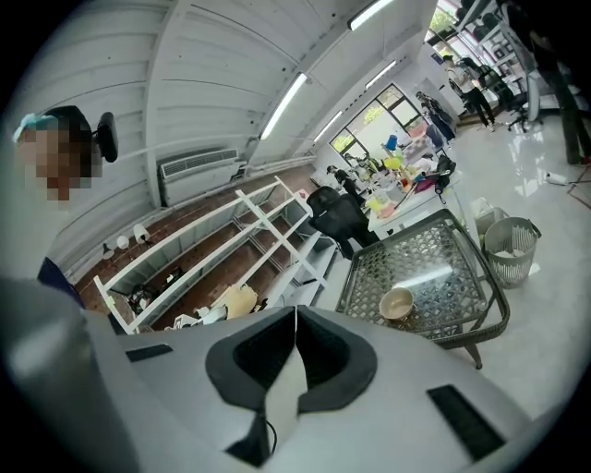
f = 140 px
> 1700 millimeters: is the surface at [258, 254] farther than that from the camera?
yep
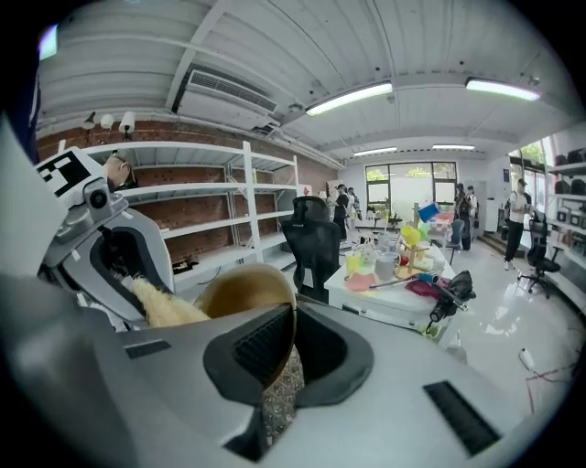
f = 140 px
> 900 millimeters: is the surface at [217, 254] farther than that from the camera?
yep
